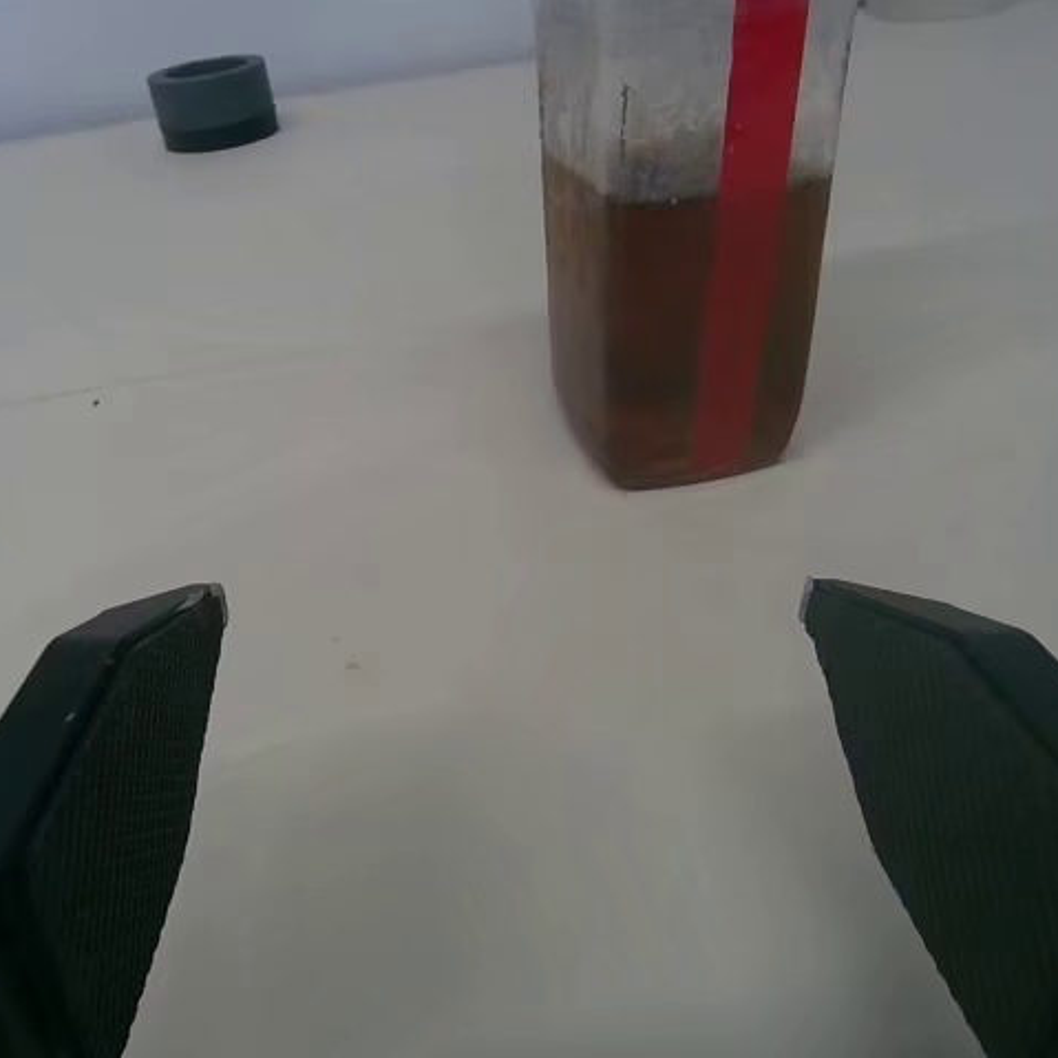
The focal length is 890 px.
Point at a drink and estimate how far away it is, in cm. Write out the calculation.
Pixel: (672, 332)
Endpoints: (546, 244), (822, 244)
Size in the image = 822 - 546 = 276 px
Physical size ≈ 6.1 cm
Distance from the camera = focal length · physical size / size in the image = 890 · 6.1 / 276 = 19.7 cm
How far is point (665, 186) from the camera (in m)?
0.167
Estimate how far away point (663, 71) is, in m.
0.155
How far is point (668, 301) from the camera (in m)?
0.180
